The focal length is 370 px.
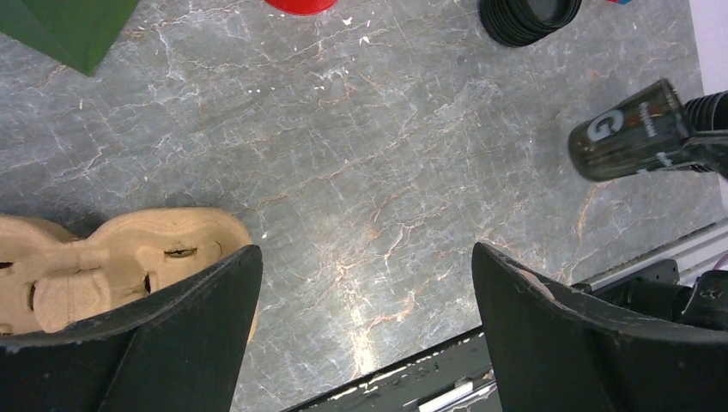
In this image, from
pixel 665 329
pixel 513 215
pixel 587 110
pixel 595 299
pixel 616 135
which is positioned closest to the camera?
pixel 665 329

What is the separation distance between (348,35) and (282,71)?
8.0 centimetres

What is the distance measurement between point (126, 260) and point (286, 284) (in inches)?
5.19

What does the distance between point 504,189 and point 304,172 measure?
239 millimetres

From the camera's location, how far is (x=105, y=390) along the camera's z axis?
0.061m

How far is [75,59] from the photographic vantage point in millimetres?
261

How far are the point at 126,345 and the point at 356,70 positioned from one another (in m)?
0.350

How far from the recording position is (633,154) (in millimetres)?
350

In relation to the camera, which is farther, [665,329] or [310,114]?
[310,114]

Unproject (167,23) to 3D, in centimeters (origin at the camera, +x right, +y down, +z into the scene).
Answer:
(-17.1, -15.6, 31.1)

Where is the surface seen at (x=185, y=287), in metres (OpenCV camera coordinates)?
(-0.049, 0.022, 0.098)

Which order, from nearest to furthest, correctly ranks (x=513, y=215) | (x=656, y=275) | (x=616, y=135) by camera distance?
(x=616, y=135)
(x=513, y=215)
(x=656, y=275)

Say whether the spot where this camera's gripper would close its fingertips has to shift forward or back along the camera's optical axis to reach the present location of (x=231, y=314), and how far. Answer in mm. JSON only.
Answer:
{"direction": "back", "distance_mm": 34}

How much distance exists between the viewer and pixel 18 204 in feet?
0.891

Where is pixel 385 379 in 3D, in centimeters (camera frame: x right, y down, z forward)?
(1.6, 17.6, 37.7)

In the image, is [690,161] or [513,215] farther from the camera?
[513,215]

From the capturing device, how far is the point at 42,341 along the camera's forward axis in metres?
0.055

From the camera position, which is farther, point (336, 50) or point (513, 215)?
point (513, 215)

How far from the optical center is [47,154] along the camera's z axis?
0.279 meters

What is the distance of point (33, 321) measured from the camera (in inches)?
9.70

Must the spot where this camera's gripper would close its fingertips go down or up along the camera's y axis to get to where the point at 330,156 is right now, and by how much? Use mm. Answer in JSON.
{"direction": "up", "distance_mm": 68}

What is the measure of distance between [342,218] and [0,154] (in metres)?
0.266

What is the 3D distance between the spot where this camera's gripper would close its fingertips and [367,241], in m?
0.225

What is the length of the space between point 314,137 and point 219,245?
14.1 centimetres

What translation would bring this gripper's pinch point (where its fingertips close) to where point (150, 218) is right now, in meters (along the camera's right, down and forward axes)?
(-0.138, -0.011, 0.086)

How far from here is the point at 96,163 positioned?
0.951 ft

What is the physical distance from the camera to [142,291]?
268 millimetres
